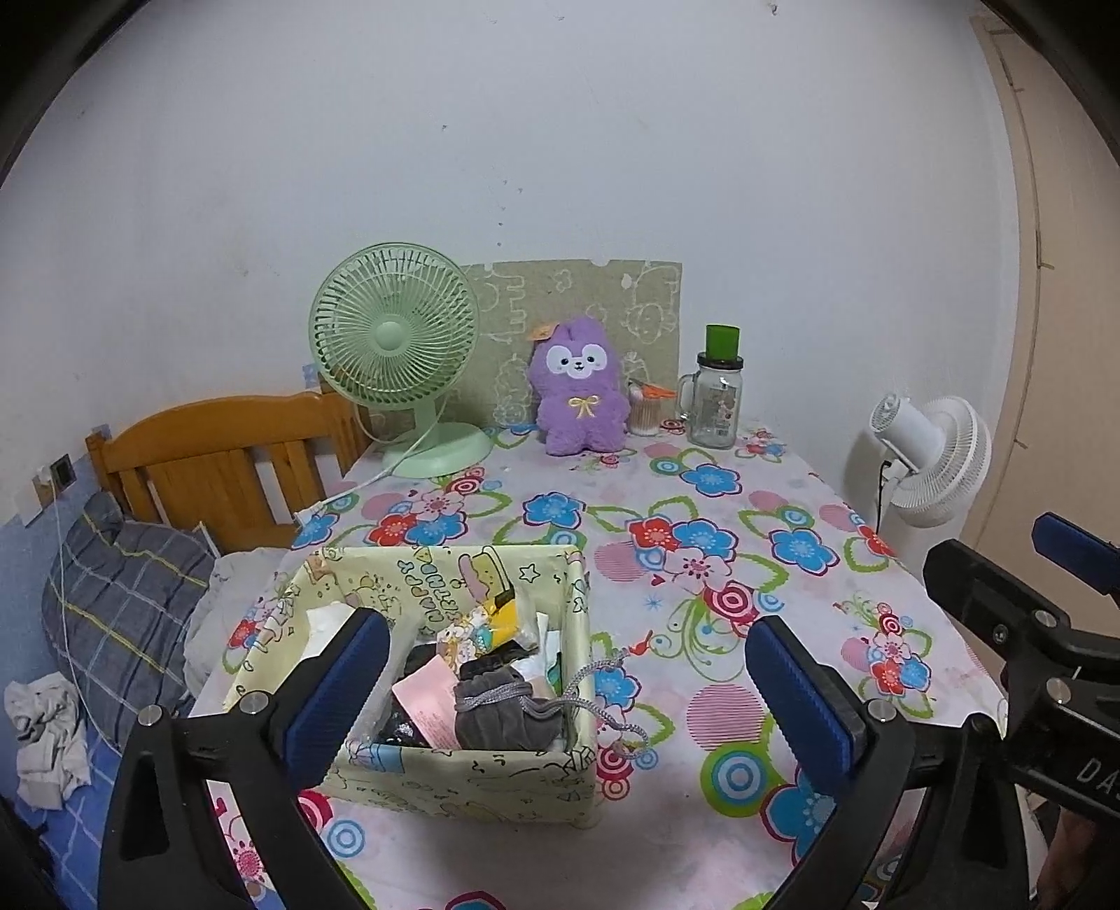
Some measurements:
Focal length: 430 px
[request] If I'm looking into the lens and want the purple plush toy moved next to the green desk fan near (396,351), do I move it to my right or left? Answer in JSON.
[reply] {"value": "right"}
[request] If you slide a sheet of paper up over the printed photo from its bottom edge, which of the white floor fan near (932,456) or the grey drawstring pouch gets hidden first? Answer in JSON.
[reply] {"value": "the grey drawstring pouch"}
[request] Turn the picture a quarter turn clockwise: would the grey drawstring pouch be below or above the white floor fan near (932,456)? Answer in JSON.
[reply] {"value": "above"}
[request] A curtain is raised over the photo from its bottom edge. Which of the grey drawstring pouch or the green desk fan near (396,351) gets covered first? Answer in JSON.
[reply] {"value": "the grey drawstring pouch"}
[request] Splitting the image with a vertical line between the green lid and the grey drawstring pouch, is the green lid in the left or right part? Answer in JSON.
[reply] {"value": "right"}
